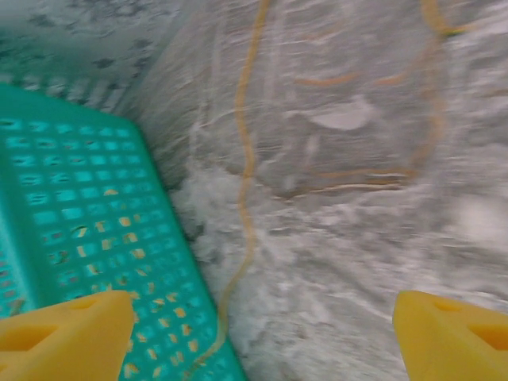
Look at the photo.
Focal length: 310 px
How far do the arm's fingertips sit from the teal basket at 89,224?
11.6 cm
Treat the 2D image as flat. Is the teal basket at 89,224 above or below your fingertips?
above
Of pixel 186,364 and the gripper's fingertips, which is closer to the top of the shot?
the gripper's fingertips
